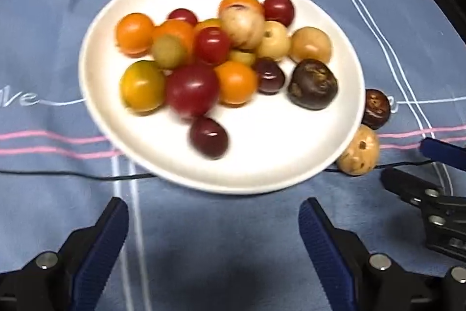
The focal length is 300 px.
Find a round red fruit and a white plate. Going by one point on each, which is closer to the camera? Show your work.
Round red fruit: pixel (192, 86), depth ≈ 21.0 cm
White plate: pixel (281, 144), depth ≈ 24.3 cm
Compare the depths: 21.0 < 24.3
Answer: round red fruit
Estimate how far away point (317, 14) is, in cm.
30.0
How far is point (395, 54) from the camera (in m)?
0.32
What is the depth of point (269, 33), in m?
0.26
